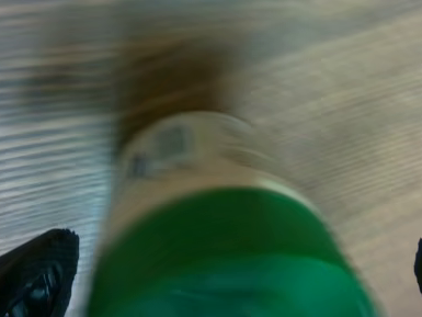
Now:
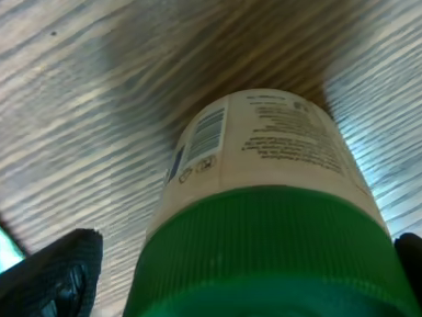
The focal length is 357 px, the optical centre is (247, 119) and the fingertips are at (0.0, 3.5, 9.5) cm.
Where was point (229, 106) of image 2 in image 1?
[193, 124]
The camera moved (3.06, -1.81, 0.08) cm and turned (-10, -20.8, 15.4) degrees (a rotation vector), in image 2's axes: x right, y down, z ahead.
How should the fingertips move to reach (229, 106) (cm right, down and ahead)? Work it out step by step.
In image 1: (193, 124)
Lens distortion: small
With the camera's turn undone = (193, 124) rotated by (10, 20.8, -15.4) degrees = (318, 58)
Disparity in x = 318 - 229 = 89 px
Pixels from centre = 318 - 247 = 71 px
Depth = (focal length × move right - pixels from centre × move ahead) / disparity = (357 × 3.06 - 71 × 0.08) / 89 = (1092.42 - 5.68) / 89 = 1086.74 / 89 = 12.2 cm
Right of the camera = (x - centre x) × depth / focal length = (229 - 247) × 12.2 / 357 = -0.6 cm
Down from the camera = (y - centre y) × depth / focal length = (106 - 119) × 12.2 / 357 = -0.4 cm
From the fingertips = (right, down, depth) - fingertips = (-0.6, -0.4, 12.2) - (0.0, 3.5, 9.5) = (-0.6, -3.9, 2.7) cm
Would closing now pinch that exact spot? no
